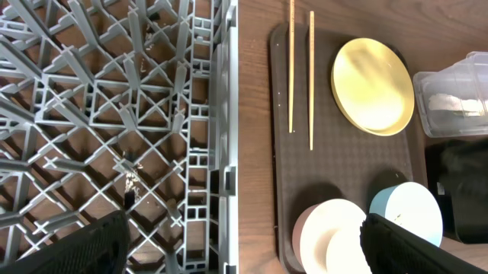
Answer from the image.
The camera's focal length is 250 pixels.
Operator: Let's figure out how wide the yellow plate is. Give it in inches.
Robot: 7.2 inches
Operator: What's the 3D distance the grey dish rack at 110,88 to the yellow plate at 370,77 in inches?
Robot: 17.1 inches
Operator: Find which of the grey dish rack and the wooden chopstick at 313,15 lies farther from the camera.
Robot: the wooden chopstick
